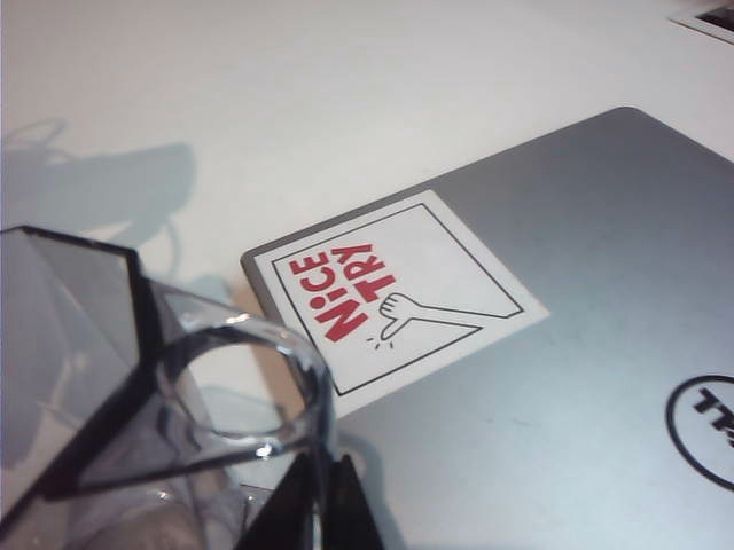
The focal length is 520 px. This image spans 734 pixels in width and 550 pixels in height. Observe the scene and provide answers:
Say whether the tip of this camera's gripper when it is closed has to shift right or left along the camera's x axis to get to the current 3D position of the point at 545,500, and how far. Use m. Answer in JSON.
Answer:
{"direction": "right", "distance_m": 0.059}

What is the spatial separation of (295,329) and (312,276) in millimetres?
28

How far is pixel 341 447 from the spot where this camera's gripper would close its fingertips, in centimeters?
7.6

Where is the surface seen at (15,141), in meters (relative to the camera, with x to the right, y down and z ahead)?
(-0.248, -0.091, 0.362)

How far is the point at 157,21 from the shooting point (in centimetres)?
49.4

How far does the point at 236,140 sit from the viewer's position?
0.34m

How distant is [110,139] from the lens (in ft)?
1.16

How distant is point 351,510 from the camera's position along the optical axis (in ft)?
0.27

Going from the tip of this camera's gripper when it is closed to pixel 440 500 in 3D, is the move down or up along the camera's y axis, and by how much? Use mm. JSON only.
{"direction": "down", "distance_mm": 30}

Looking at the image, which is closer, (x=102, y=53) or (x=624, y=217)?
(x=624, y=217)

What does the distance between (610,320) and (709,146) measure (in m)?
0.17

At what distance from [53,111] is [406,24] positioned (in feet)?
0.93

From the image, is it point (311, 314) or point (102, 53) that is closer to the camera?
point (311, 314)

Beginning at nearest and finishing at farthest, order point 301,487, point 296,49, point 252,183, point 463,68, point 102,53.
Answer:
point 301,487 < point 252,183 < point 463,68 < point 296,49 < point 102,53

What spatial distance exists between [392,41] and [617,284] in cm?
29.7

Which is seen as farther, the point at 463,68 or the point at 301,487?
the point at 463,68

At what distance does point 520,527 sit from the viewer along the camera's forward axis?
14.9 cm

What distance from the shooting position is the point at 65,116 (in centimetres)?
37.9

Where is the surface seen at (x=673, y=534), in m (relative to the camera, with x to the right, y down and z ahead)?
(0.083, 0.072, 0.144)

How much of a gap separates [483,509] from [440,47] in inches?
13.81

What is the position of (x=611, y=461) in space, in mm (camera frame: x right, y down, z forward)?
(72, 57, 159)

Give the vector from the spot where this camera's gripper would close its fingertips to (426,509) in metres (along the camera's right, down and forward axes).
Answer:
(0.024, 0.033, 0.059)

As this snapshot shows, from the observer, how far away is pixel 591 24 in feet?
1.34

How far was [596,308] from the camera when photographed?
19.7cm

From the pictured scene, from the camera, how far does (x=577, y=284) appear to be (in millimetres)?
206

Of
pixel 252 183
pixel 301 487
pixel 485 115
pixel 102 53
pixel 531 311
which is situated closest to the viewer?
pixel 301 487

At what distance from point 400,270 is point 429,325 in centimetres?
3.1
